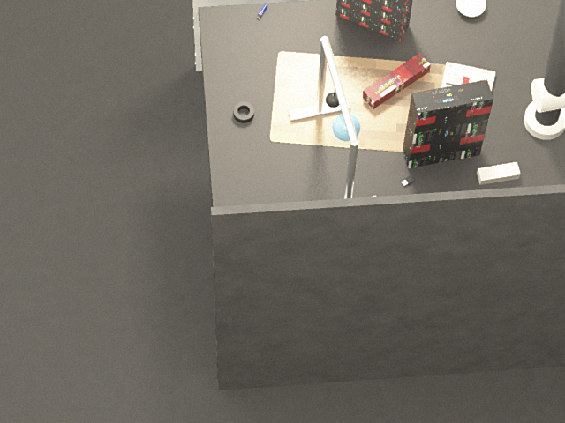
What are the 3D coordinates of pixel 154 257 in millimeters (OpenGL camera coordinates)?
(-368, -134, -5058)

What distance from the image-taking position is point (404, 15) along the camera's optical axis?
14.960 feet

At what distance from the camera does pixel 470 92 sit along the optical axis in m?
4.27

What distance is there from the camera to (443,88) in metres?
4.27

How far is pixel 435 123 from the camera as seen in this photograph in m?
4.31

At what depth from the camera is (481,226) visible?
160.15 inches

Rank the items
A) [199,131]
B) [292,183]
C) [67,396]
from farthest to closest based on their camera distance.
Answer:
[199,131] > [67,396] > [292,183]

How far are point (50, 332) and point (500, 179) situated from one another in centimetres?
136.8

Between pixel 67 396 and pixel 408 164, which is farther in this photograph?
pixel 67 396

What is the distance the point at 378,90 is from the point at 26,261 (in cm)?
119.2

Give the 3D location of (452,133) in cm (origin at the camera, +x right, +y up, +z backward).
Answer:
(42.4, 19.5, -437.3)

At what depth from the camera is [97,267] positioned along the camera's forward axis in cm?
504.1

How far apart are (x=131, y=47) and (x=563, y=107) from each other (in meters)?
1.52

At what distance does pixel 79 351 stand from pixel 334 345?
2.484 feet

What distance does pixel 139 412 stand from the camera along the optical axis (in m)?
4.85

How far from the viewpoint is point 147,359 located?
491.6 centimetres

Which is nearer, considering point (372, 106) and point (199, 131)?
point (372, 106)
